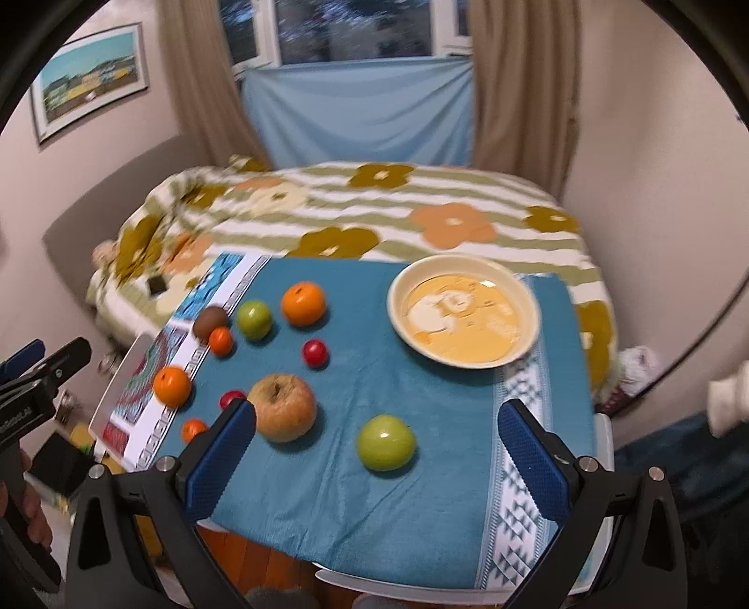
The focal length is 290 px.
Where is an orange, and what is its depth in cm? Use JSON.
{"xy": [303, 303], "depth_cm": 35.8}
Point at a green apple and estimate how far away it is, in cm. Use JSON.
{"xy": [386, 442], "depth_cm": 23.2}
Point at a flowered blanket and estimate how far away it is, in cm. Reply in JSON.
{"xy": [334, 210], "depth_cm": 98.5}
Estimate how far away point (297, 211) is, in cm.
99.7
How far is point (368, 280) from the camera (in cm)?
44.1
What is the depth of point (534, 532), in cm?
19.2
